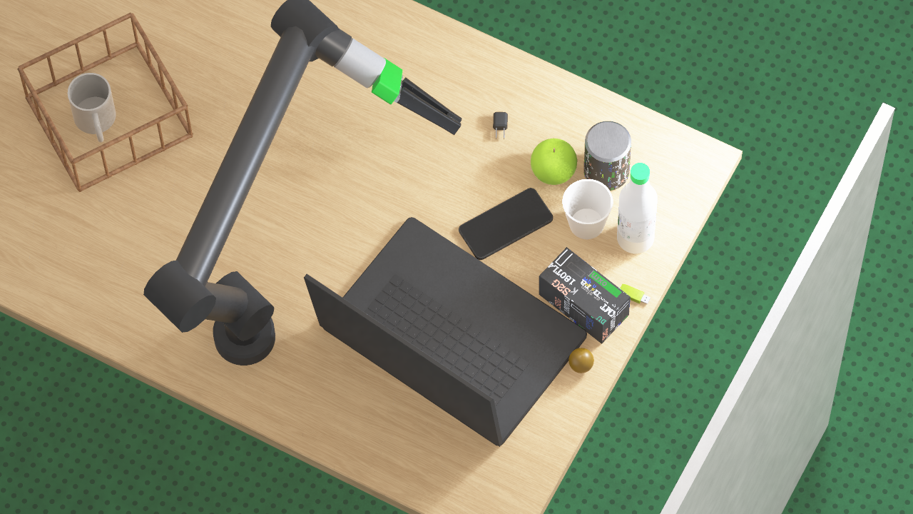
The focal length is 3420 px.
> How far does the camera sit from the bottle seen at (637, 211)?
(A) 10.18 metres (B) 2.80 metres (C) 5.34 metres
C
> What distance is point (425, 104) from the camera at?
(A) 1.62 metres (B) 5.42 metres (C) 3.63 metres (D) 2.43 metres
B
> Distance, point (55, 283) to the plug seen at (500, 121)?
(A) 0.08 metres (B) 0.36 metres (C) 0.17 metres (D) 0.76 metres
D
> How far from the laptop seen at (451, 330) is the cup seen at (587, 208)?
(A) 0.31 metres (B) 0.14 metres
A
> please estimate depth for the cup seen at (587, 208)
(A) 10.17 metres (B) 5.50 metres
B
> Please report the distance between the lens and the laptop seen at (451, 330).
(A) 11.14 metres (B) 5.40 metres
B
